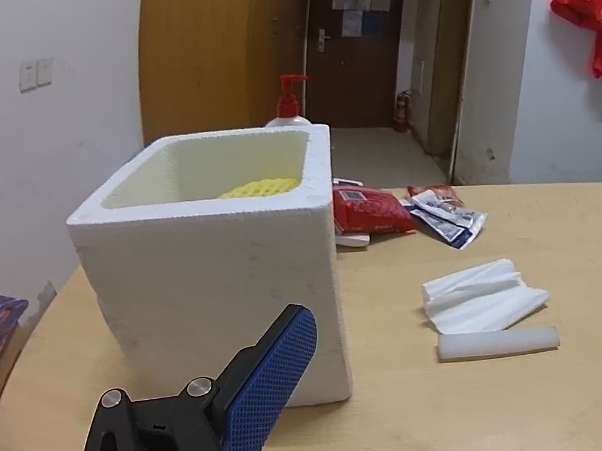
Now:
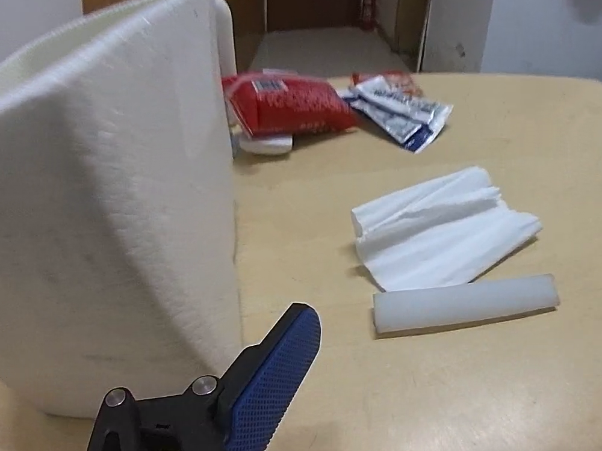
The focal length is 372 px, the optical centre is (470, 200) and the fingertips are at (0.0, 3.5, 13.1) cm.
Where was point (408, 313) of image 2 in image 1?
[460, 347]
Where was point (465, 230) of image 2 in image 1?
[497, 300]
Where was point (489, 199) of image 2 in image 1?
[514, 280]
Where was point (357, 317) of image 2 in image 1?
[425, 352]
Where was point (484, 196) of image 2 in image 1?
[510, 278]
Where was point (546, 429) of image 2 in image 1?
[561, 433]
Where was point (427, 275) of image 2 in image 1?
[472, 326]
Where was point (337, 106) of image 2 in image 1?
[401, 213]
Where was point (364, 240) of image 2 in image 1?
[431, 303]
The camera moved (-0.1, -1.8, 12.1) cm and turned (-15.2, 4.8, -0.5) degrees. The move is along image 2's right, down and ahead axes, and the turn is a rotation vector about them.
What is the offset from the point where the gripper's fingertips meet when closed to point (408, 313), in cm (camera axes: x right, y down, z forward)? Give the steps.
Same point in image 1: (460, 347)
Lens distortion: too large to triangulate
Depth by eye ≈ 18.7 cm
Right of the camera ≈ -3.2 cm
Down from the camera ≈ 5.9 cm
From the fingertips = (right, down, depth) - fingertips = (-3.2, 5.9, 18.7) - (0.0, 3.5, 13.1) = (-3.2, 2.4, 5.6) cm
Between the fingers? no
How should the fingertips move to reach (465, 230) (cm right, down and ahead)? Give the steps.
Same point in image 1: (497, 300)
Lens distortion: too large to triangulate
Depth by eye ≈ 24.7 cm
Right of the camera = (x - centre x) * depth / focal length = (465 - 470) * 24.7 / 372 = -0.3 cm
Down from the camera = (y - centre y) * depth / focal length = (230 - 200) * 24.7 / 372 = 2.0 cm
From the fingertips = (right, down, depth) - fingertips = (-0.3, 2.0, 24.7) - (0.0, 3.5, 13.1) = (-0.3, -1.5, 11.6) cm
Between the fingers? no
